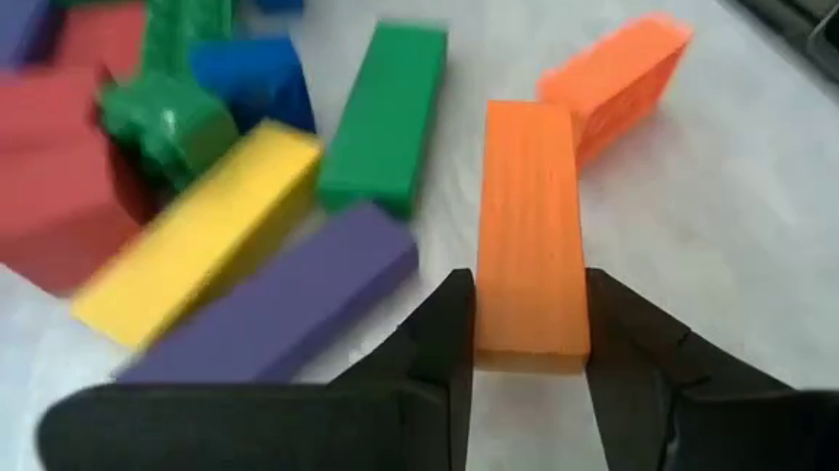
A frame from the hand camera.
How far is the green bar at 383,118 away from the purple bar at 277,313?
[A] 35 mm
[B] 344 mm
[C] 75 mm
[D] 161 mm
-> [C]
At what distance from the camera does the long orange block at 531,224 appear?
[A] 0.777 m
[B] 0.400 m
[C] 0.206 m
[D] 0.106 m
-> [D]
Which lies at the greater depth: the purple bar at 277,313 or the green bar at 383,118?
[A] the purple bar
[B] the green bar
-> [B]
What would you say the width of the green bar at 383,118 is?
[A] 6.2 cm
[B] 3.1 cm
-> [B]
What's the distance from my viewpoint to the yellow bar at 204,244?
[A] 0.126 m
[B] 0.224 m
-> [A]
